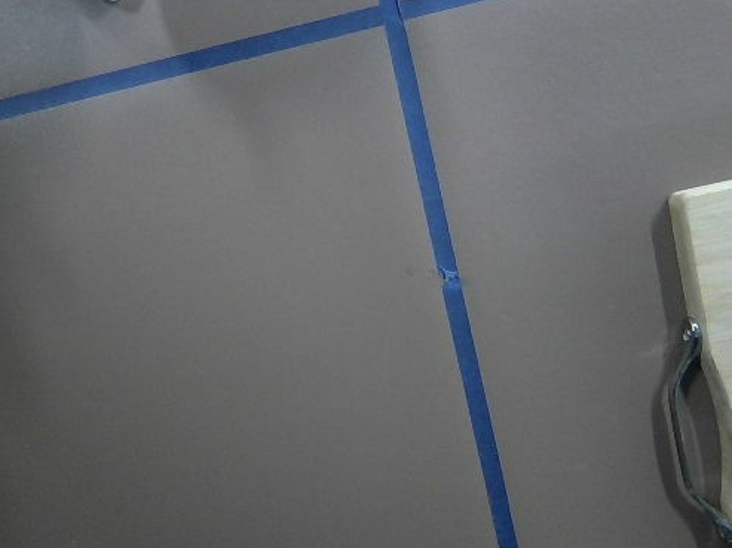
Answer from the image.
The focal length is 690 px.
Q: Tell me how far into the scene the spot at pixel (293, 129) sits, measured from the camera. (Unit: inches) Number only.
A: 13.5
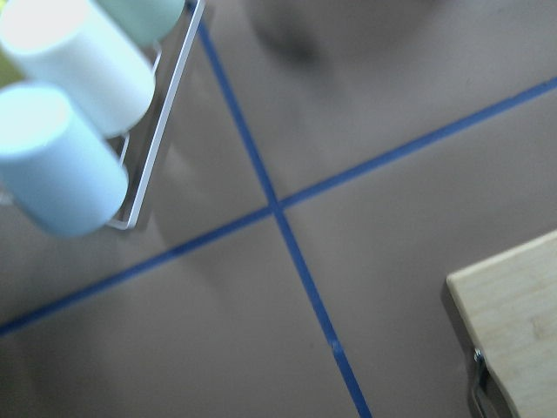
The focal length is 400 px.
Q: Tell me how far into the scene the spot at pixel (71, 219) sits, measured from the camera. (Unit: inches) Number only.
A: 11.0
